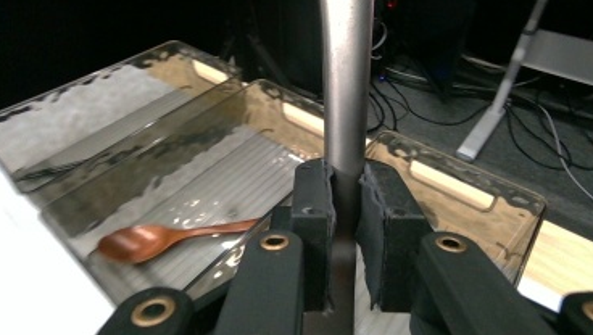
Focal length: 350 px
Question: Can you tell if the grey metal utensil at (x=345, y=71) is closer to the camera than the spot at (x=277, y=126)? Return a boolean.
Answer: true

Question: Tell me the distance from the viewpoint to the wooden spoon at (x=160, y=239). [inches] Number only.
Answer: 13.3

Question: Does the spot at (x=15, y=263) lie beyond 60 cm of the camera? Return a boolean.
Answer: false

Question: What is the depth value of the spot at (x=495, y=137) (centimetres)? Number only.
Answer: 141.1

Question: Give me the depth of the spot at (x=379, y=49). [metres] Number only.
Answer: 1.660

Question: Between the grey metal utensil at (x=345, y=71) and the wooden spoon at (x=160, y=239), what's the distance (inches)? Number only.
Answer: 12.1

